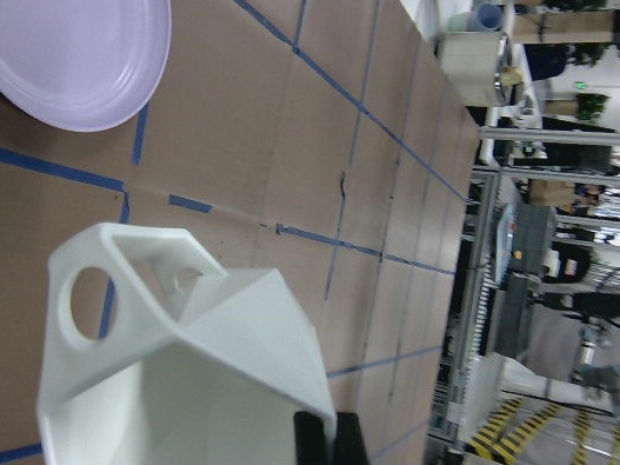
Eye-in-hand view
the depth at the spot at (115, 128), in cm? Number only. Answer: 48.4
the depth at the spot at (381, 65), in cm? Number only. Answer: 99.8
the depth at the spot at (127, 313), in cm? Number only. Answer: 15.2
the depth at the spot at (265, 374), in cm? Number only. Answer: 15.2
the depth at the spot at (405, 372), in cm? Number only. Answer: 145.7
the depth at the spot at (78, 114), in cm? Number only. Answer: 43.3
